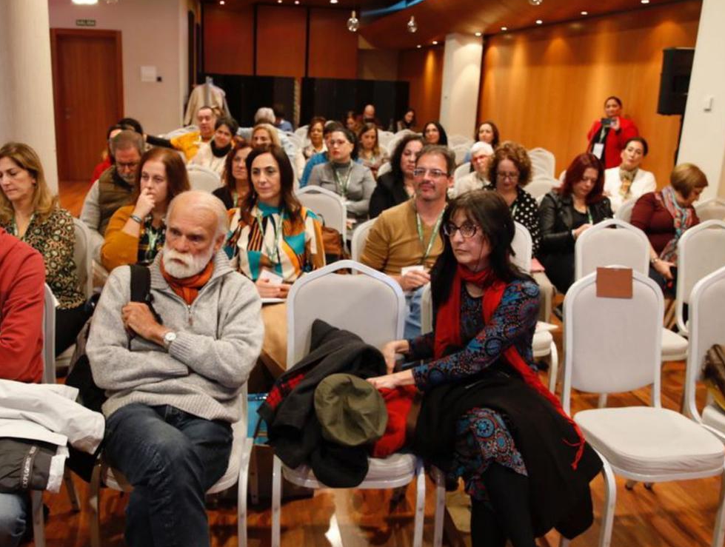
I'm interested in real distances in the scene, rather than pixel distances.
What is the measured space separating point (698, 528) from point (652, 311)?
87 cm

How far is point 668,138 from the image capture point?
8402mm

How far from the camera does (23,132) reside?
461cm

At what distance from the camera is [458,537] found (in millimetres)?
2471

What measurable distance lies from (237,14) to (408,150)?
1475cm

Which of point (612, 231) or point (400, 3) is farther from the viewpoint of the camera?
point (400, 3)

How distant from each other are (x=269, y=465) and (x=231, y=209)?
4.62 ft

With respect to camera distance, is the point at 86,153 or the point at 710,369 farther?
the point at 86,153

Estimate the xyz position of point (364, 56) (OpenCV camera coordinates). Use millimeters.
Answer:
(53, -5921, 18955)

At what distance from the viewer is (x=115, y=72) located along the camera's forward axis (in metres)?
10.5

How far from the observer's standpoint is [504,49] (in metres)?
13.1

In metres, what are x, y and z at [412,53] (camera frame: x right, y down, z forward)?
(1.27, -5.67, 17.95)

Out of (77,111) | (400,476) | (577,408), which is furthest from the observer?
(77,111)

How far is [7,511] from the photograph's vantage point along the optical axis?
6.00ft

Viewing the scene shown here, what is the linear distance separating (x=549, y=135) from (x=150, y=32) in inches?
255

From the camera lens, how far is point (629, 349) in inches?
107

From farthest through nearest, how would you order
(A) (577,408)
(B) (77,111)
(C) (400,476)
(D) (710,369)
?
(B) (77,111), (A) (577,408), (D) (710,369), (C) (400,476)

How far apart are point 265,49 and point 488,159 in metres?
14.5

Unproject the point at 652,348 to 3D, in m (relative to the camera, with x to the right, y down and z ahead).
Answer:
(1.14, 0.30, 2.76)

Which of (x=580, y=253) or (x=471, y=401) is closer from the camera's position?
(x=471, y=401)

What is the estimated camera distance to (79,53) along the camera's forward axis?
10.4 metres

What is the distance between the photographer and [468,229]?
227 cm

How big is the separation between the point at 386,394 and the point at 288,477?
16.9 inches
